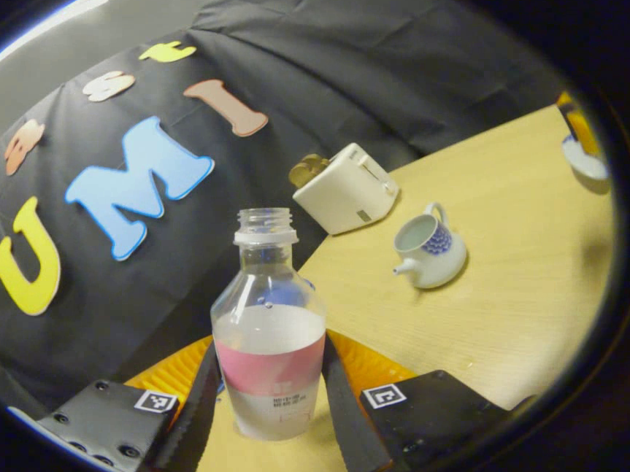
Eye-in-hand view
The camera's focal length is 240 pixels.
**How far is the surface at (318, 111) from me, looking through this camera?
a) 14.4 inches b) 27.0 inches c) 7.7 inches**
b

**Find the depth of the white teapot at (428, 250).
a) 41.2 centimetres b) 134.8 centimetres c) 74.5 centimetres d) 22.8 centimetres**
d

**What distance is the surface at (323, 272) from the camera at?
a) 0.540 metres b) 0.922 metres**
a

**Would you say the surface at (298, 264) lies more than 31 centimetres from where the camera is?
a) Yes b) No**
a

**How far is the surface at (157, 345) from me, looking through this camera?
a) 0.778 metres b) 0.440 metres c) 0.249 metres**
b

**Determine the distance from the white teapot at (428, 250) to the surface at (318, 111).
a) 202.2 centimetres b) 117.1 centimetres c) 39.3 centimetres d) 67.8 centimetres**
d

